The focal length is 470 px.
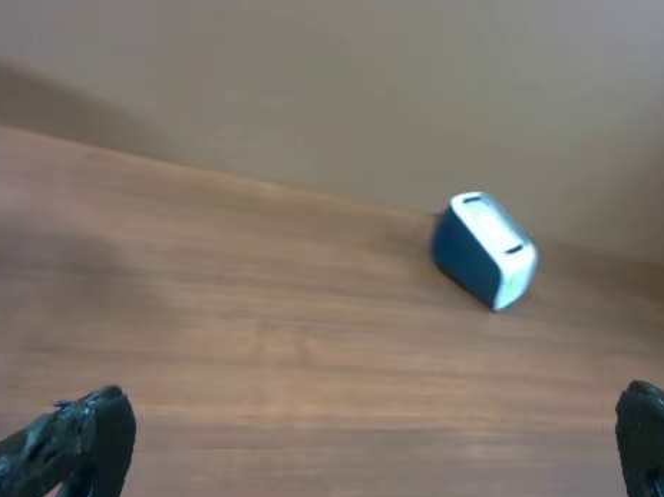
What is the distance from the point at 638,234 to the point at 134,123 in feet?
2.76

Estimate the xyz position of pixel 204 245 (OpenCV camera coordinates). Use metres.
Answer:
(-0.119, -0.003, 0.450)

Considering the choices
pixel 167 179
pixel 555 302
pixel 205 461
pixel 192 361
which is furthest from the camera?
pixel 555 302

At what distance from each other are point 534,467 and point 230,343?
24.5 cm

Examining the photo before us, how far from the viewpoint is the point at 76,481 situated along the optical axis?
0.280 feet

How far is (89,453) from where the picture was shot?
0.280ft

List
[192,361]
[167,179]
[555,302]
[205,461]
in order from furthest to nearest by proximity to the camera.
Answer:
[555,302], [167,179], [192,361], [205,461]

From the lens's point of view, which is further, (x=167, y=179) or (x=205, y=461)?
(x=167, y=179)

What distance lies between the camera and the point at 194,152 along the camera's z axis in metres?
0.59

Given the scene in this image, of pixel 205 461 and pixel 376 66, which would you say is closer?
pixel 205 461

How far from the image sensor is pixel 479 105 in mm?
613

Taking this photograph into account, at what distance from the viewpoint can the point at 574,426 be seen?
384mm

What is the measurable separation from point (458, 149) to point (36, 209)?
50.0cm

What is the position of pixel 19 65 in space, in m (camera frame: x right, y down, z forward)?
(-0.323, -0.191, 0.510)

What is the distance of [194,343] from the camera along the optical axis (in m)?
0.34

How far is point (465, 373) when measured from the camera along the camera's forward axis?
403 millimetres

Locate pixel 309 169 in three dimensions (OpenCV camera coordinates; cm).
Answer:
(-2.9, -10.6, 63.0)

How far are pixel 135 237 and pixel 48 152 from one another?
16.7cm

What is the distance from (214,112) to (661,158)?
2.293 ft

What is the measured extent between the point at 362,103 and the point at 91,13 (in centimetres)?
30.3

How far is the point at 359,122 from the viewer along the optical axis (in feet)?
1.98

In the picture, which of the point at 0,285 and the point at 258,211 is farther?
the point at 258,211

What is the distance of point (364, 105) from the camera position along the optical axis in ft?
1.94
